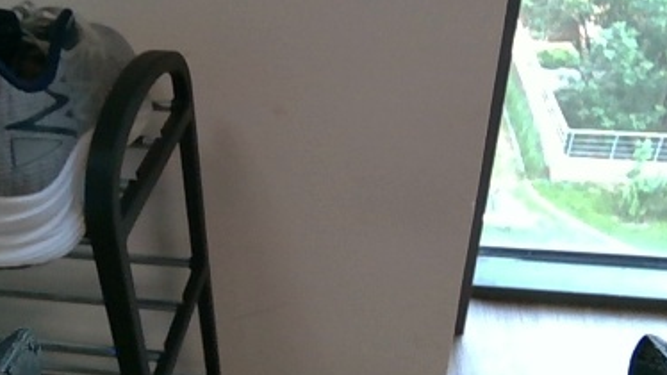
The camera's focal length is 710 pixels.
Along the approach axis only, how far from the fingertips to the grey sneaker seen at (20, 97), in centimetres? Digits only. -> 28.0
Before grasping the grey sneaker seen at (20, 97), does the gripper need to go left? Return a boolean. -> True
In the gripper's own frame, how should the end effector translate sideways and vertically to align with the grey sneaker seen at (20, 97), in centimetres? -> 14.7 to the left, 7.6 down
